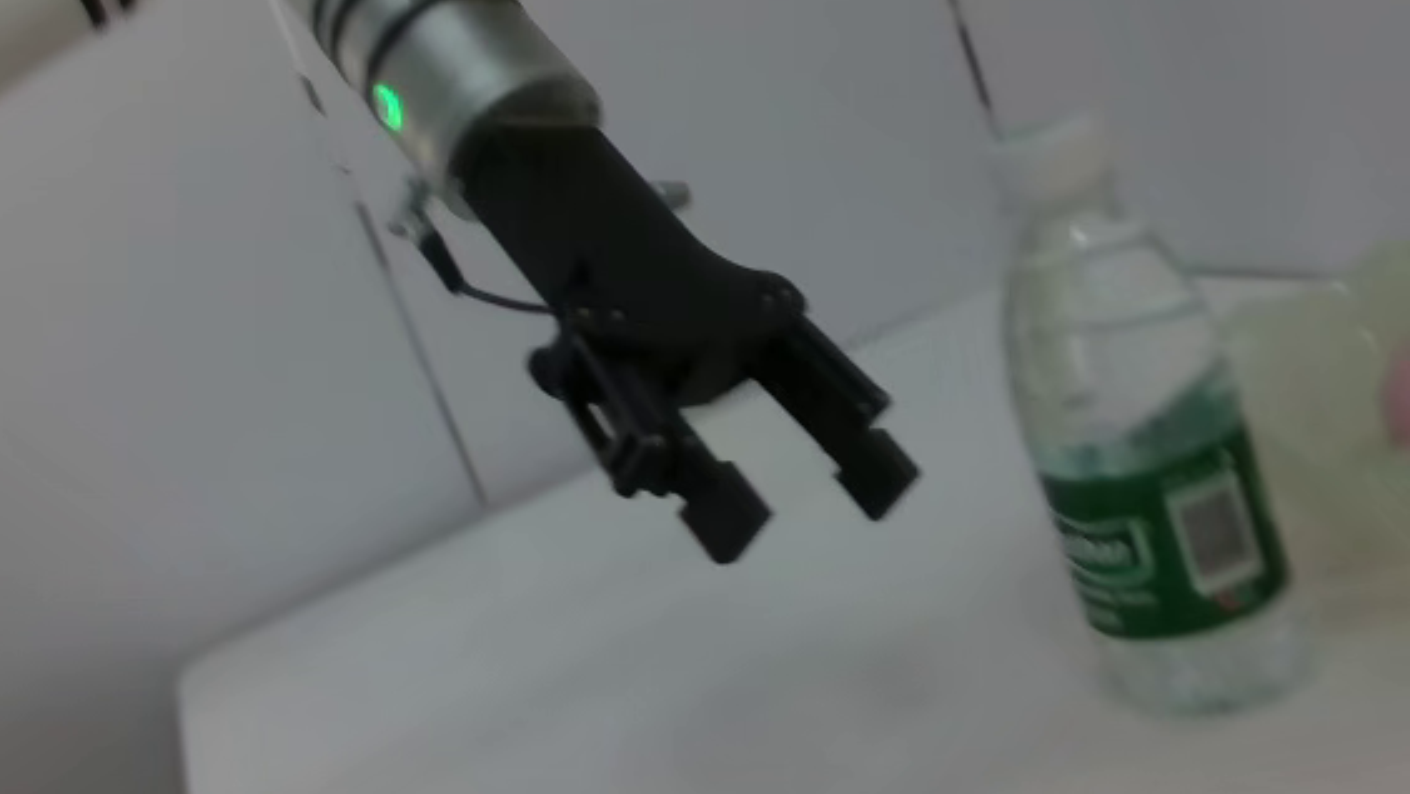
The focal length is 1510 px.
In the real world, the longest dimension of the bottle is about 17 cm.
